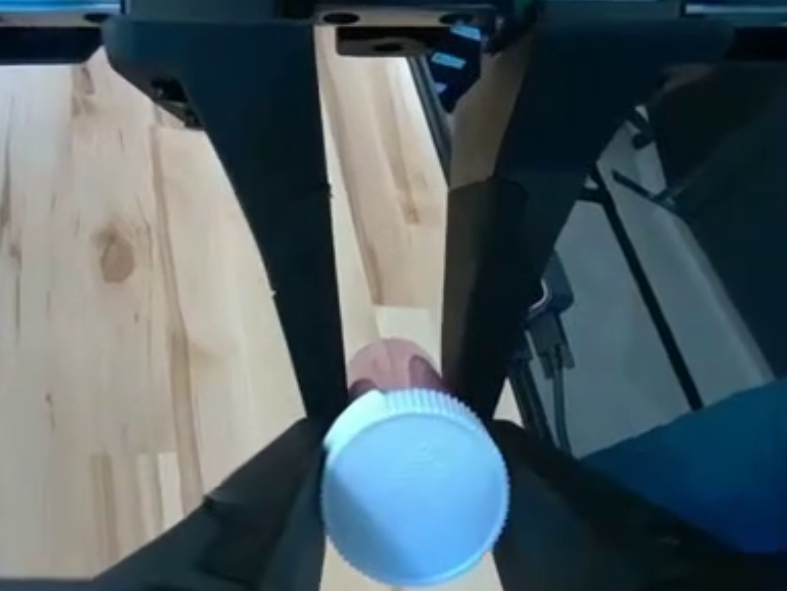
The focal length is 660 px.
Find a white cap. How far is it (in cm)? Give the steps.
Position in the image: (356, 499)
Edge pixels: (414, 389), (414, 585)
Span in pixels = 585 − 389 = 196 px
Physical span ≈ 2.7 cm
Distance from the camera = focal length × physical span ÷ span in pixels = 660 × 2.7 ÷ 196 = 9.1 cm
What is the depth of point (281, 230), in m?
0.104
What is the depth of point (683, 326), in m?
2.097
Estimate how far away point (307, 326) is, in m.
0.108
